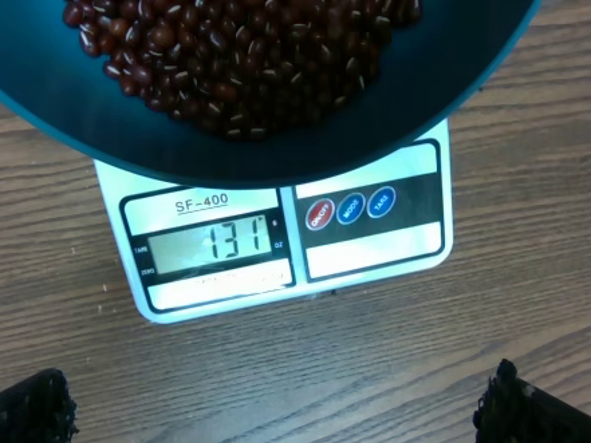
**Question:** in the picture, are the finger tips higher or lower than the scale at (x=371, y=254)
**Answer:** Lower

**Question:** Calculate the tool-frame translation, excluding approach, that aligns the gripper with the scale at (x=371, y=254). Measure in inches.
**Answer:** Right: 1.6in; down: 0.9in

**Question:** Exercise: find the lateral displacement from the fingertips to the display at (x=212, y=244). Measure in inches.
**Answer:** Left: 1.3in

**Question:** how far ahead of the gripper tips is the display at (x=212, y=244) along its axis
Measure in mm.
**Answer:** 103mm

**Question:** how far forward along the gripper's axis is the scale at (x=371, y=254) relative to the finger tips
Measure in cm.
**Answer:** 11.1cm

